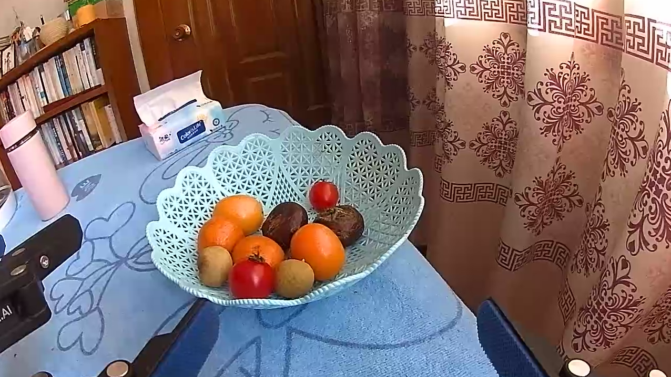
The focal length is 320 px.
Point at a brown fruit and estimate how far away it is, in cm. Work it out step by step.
Location: (344, 220)
Opposite edges: (328, 209), (360, 236)
Apparent span = sqrt((360 - 328)**2 + (236 - 209)**2) = 42 px
Physical span ~ 3.3 cm
Distance = focal length * physical span / apparent span = 320 * 3.3 / 42 = 25.1 cm
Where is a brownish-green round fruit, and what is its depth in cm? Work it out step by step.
Location: (294, 275)
Opposite edges: (293, 298), (296, 260)
Apparent span = sqrt((296 - 293)**2 + (298 - 260)**2) = 38 px
Physical span ~ 2.4 cm
Distance = focal length * physical span / apparent span = 320 * 2.4 / 38 = 20.2 cm
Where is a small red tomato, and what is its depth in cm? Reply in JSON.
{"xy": [250, 278], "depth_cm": 18.6}
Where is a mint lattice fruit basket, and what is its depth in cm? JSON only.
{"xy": [276, 171], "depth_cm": 32.4}
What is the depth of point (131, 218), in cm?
31.4
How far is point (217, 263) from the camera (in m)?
0.199
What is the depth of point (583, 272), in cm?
36.9
